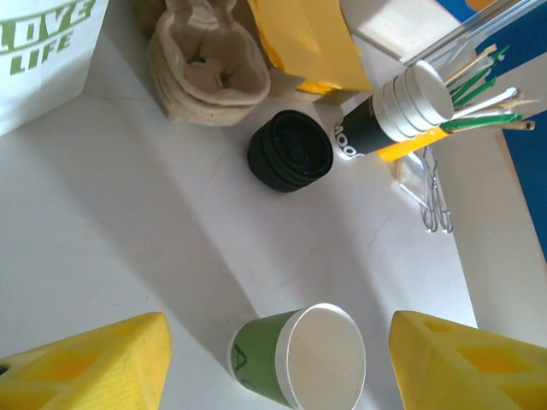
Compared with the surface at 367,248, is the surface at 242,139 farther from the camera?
No

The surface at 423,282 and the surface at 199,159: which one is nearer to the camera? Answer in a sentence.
Comparing how far the surface at 423,282 and the surface at 199,159 are from the camera, the nearer is the surface at 199,159.

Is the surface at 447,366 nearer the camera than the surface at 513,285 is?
Yes

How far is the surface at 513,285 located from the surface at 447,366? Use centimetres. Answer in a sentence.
In the real scene, the surface at 513,285 and the surface at 447,366 are separated by 74.9cm, point to point.

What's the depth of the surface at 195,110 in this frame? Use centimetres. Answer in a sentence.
The distance between the lens and the surface at 195,110 is 31.2cm.

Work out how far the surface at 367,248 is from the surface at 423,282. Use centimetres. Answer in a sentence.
A string stretched from the surface at 367,248 to the surface at 423,282 would measure 15.0cm.

